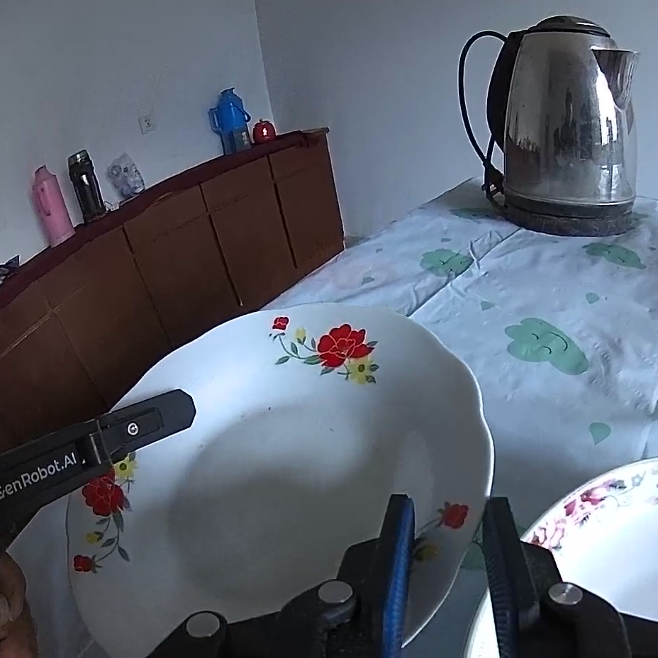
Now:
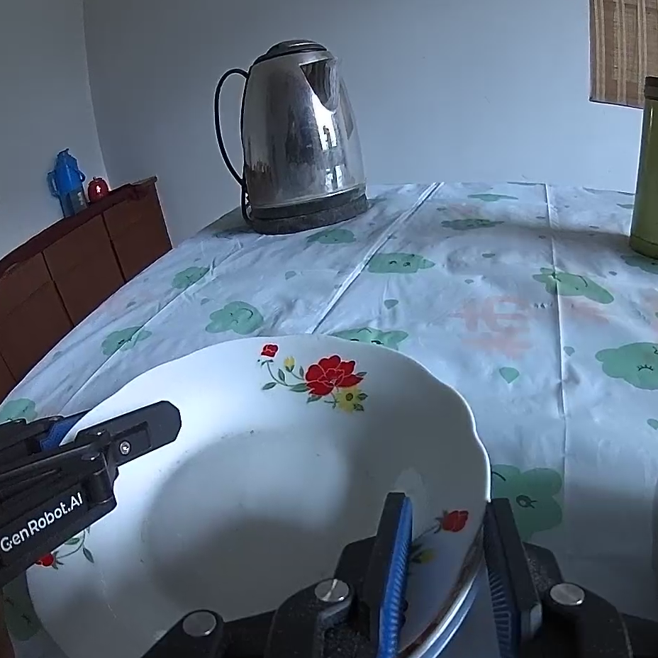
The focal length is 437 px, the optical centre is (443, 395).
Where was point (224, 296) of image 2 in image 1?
[512, 304]
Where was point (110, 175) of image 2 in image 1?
[278, 120]
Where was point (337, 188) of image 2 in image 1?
[613, 194]
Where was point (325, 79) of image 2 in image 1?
[617, 71]
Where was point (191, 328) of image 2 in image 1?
[481, 341]
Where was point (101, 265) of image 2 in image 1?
[262, 207]
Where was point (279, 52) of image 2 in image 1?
[561, 26]
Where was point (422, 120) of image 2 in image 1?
hidden
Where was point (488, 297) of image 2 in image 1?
out of view
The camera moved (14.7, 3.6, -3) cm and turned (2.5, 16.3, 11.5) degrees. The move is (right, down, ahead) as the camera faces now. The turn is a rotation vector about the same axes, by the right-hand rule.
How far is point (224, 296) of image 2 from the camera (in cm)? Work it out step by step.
In image 1: (512, 304)
Lens distortion: too large to triangulate
Depth by eye ≈ 35.5 cm
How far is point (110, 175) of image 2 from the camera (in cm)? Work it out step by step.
In image 1: (278, 120)
Lens distortion: too large to triangulate
Depth by eye ≈ 172.6 cm
